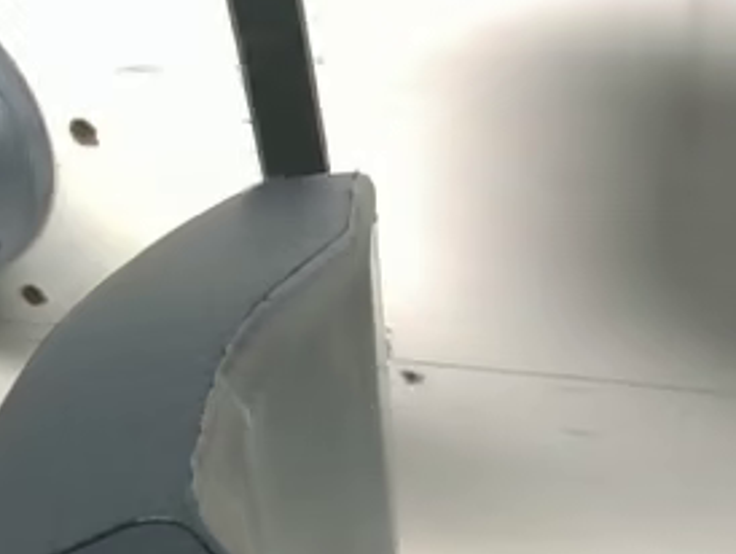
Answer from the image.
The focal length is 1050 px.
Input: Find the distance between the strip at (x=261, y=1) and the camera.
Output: It's 25.7 centimeters away.
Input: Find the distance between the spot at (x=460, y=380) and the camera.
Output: It's 31.0 centimeters away.
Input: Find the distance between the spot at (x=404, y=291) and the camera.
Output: It's 29.7 centimeters away.
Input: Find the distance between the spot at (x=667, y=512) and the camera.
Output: It's 31.8 centimeters away.
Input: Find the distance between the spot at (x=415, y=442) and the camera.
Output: It's 33.0 centimeters away.
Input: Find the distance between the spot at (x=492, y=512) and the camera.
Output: It's 33.9 centimeters away.
